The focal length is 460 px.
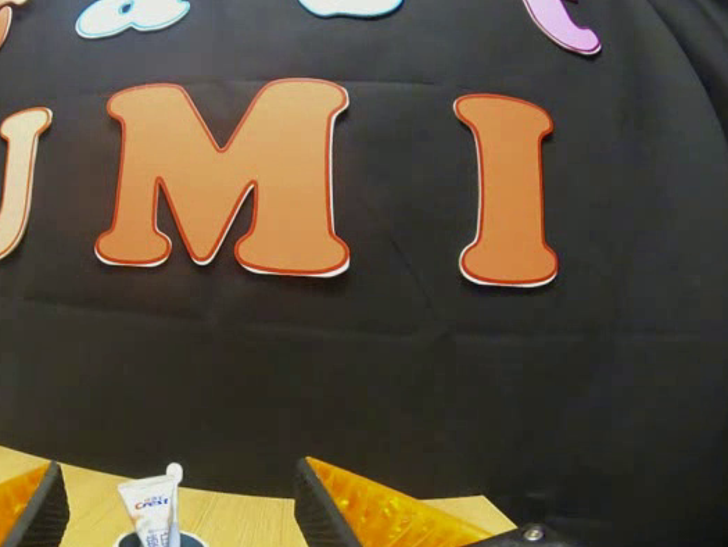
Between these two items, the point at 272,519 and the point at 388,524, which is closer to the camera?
the point at 388,524

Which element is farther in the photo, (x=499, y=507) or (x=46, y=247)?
(x=499, y=507)

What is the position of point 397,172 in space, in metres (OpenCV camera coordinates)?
(0.049, -0.140, 0.557)

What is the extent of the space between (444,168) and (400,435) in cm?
38.5

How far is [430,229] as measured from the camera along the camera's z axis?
55.9 centimetres

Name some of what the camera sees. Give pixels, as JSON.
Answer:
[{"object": "white toothpaste tube", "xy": [150, 504]}]

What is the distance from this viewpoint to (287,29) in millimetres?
562

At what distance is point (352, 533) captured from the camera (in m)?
0.102

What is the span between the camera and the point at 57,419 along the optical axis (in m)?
0.509

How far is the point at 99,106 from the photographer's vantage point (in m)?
0.522

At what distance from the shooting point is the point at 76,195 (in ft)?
1.684

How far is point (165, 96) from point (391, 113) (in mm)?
309

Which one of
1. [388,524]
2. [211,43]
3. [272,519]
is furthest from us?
[211,43]

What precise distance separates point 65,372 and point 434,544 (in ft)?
1.996

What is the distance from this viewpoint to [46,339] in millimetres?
508

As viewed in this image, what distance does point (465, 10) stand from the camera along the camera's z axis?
59.9 centimetres

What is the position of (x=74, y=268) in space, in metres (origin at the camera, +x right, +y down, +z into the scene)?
(-0.389, -0.008, 0.513)

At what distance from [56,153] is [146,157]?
0.156 meters
